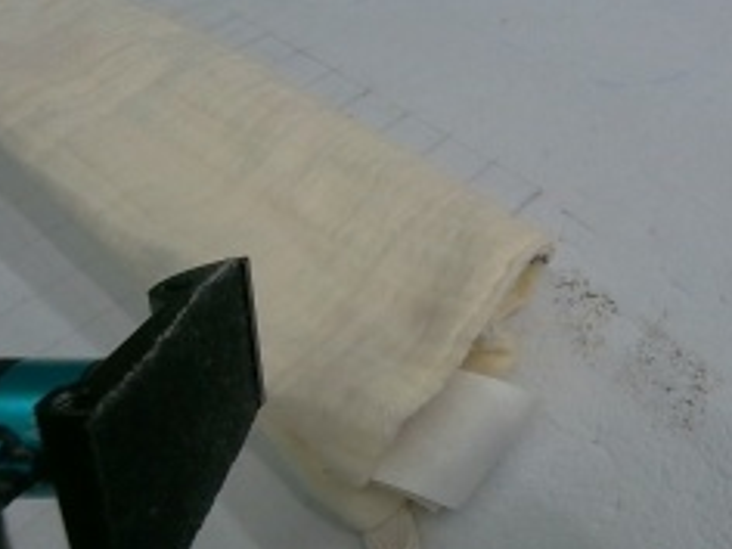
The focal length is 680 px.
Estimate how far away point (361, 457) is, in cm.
13.9
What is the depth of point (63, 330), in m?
0.176
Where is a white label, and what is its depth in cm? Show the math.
Position in the image: (454, 445)
Edge pixels: (409, 498), (503, 382)
Apparent size = √((503 − 409)² + (498 − 382)²) = 149 px
Actual size ≈ 3.5 cm
Distance = focal length × actual size ÷ apparent size = 680 × 3.5 ÷ 149 = 16.0 cm
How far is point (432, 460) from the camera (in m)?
0.147
